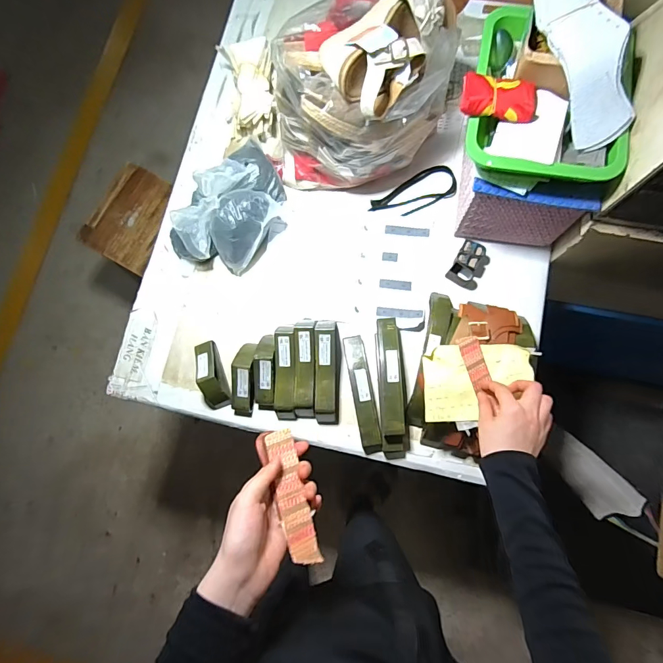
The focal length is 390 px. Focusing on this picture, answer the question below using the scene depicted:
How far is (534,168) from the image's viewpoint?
484 millimetres

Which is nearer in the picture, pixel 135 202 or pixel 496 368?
pixel 496 368

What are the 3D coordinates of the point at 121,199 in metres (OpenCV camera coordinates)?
(-0.552, -0.346, 1.012)

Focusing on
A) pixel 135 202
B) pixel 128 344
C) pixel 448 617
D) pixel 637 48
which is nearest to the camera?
pixel 637 48

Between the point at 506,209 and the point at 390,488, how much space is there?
1045 mm

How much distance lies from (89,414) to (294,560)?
51.86 inches

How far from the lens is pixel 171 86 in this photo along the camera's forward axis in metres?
1.56

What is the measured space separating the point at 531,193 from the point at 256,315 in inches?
18.35

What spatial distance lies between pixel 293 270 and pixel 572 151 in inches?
17.53

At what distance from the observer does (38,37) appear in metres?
1.67

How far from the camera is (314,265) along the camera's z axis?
68.7 centimetres

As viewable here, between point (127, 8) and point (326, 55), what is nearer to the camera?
point (326, 55)

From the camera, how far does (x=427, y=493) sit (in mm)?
1348

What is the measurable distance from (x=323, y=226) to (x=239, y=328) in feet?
0.77

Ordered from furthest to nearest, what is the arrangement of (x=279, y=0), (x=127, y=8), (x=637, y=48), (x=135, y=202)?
(x=127, y=8), (x=135, y=202), (x=279, y=0), (x=637, y=48)

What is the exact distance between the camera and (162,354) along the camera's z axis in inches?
26.50

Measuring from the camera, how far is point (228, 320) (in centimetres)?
68.3

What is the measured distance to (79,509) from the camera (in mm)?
1310

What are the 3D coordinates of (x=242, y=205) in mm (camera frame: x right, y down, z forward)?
(-144, -204, 623)

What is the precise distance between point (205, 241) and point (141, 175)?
542 millimetres

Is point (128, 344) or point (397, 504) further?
point (397, 504)

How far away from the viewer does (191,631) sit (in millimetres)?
317

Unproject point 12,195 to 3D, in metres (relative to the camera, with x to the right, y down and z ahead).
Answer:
(-1.218, -0.519, 1.473)
